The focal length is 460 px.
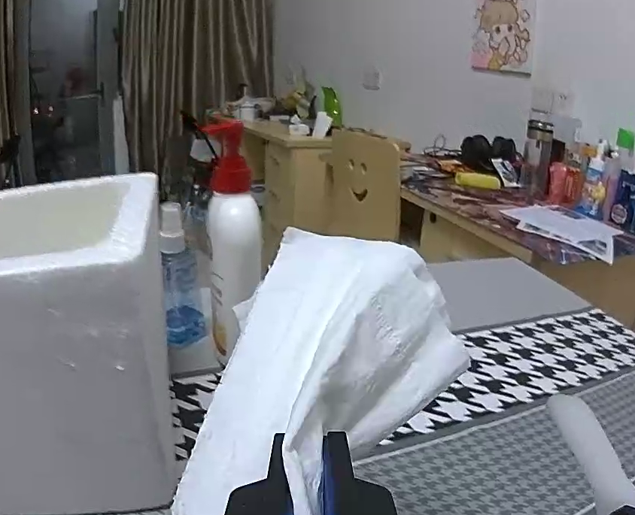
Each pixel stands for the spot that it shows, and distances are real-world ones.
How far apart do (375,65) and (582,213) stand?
147.9 centimetres

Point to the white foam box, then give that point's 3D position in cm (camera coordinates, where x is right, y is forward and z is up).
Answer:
(19, 345), at (-13.2, 17.2, -3.4)

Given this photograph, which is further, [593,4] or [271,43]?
[271,43]

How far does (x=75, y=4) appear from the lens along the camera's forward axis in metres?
2.978

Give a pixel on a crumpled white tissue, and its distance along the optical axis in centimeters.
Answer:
[342, 322], 13.3 centimeters

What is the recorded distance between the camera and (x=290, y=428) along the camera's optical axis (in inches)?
4.34

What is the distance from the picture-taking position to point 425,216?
1.070 meters

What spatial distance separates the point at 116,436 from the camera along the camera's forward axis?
20.5 centimetres

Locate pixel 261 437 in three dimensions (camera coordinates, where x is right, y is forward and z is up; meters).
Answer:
(-0.015, 0.118, -0.049)

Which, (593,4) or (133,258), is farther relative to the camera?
(593,4)

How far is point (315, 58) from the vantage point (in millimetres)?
2829

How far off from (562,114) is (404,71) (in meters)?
0.916

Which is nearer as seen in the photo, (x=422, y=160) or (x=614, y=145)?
(x=614, y=145)

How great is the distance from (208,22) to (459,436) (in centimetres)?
375.1

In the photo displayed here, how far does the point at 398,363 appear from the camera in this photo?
5.43 inches

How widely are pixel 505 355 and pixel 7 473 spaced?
16.70 inches

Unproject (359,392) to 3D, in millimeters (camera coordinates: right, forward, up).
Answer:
(12, 128, -38)

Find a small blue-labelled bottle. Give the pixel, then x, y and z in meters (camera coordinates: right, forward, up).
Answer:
(180, 285), at (-0.119, 0.391, -0.022)

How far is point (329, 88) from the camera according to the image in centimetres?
256.7

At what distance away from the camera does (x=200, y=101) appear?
11.505 feet
